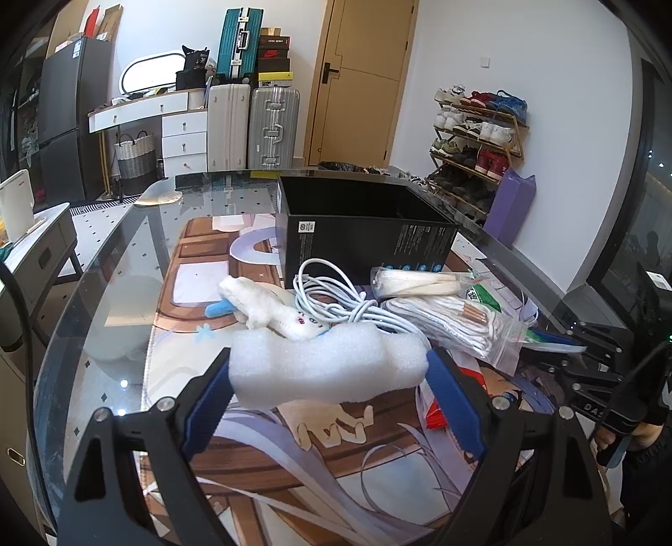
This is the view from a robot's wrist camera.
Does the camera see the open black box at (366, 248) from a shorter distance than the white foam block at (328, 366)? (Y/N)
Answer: N.
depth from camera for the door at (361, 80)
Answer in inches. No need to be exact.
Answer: 75 in.
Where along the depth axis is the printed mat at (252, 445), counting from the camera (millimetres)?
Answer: 122 mm.
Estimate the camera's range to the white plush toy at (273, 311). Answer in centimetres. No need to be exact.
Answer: 17 cm.
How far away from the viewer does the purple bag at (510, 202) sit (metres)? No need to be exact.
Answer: 1.15 m.
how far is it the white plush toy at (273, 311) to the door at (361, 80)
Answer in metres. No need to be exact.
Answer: 2.58 m.
